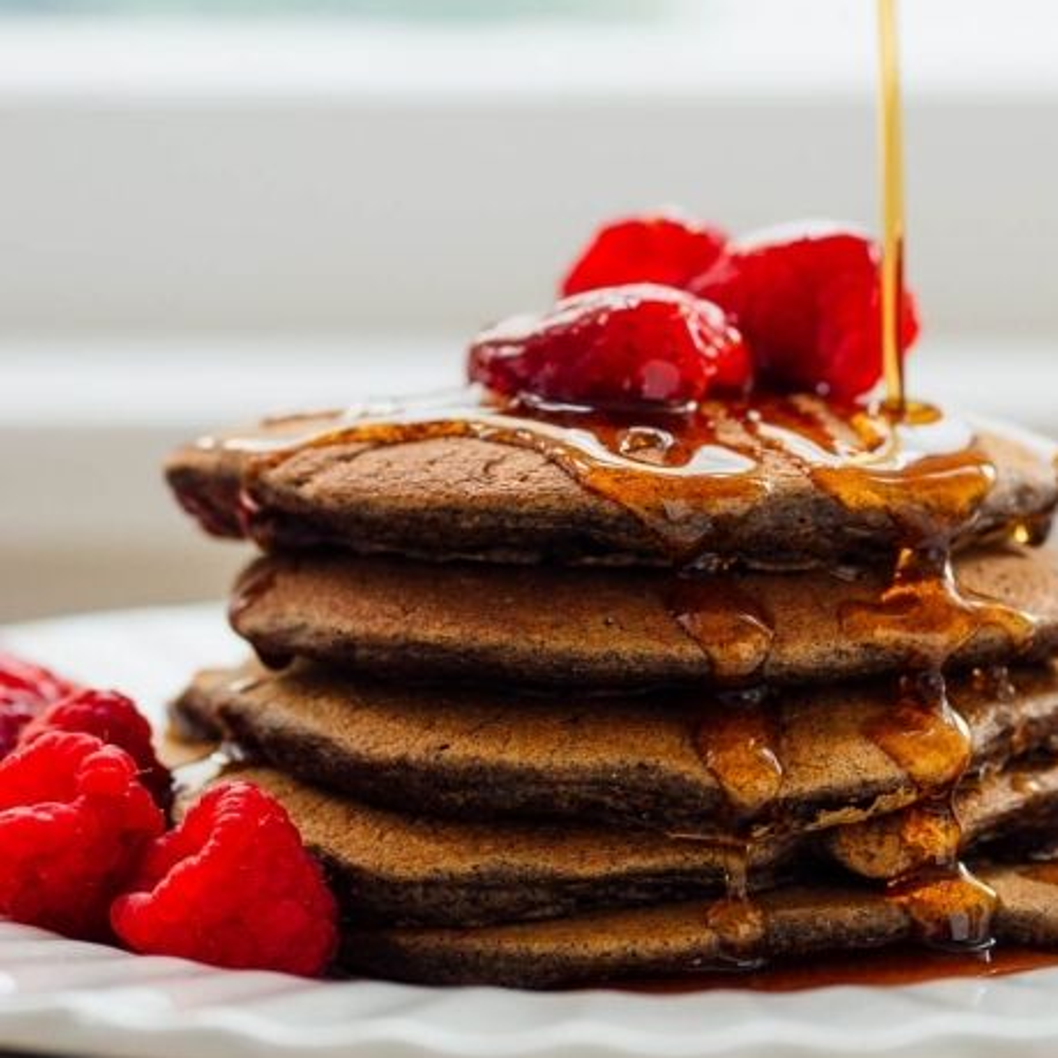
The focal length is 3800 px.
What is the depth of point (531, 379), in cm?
38.9
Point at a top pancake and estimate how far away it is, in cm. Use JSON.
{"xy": [618, 487], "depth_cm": 36.5}
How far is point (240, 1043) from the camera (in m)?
0.314
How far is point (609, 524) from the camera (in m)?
0.366
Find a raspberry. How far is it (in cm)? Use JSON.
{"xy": [616, 349], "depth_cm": 38.3}
